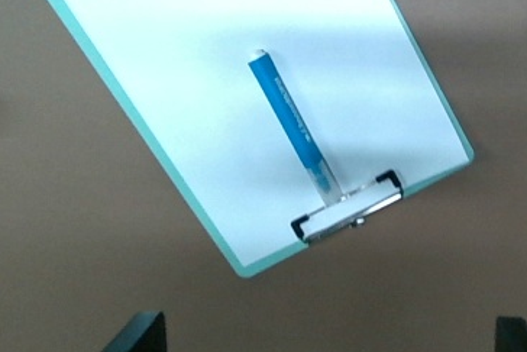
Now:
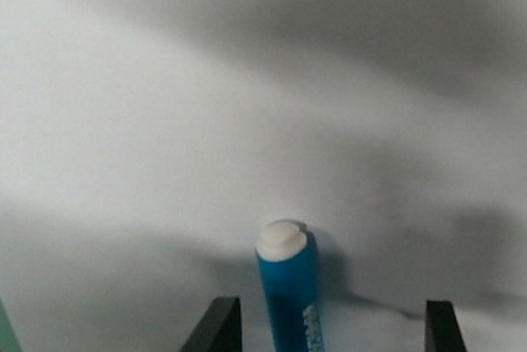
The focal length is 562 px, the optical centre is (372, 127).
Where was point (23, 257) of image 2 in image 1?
[158, 108]
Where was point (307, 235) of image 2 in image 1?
[264, 48]
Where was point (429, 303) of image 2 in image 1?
on the gripper
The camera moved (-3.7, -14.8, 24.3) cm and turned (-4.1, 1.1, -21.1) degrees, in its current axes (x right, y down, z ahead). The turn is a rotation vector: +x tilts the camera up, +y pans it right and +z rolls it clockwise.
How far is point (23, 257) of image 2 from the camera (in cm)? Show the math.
Same point in image 1: (158, 108)
Lens distortion: small
Without the rotation = (158, 108) rotated by (4.1, -1.1, 21.1) degrees = (173, -11)
Shift in y = -11 - 257 = -268 px
Pixels from centre = -11 - 127 = -138 px
Depth = (focal length × move down - pixels from centre × move ahead) / shift = (562 × (-14.8) - (-138) × 24.3) / (-268) = (-8317.6 - (-3353.4)) / (-268) = -4964.2 / (-268) = 18.5 cm
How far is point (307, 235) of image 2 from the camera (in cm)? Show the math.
Same point in image 1: (264, 48)
Lens distortion: small
Without the rotation = (264, 48) rotated by (4.1, -1.1, 21.1) degrees = (295, -29)
Shift in y = -29 - 235 = -264 px
Pixels from centre = -29 - 127 = -156 px
Depth = (focal length × move down - pixels from centre × move ahead) / shift = (562 × (-14.8) - (-156) × 24.3) / (-264) = (-8317.6 - (-3790.8)) / (-264) = -4526.8 / (-264) = 17.1 cm
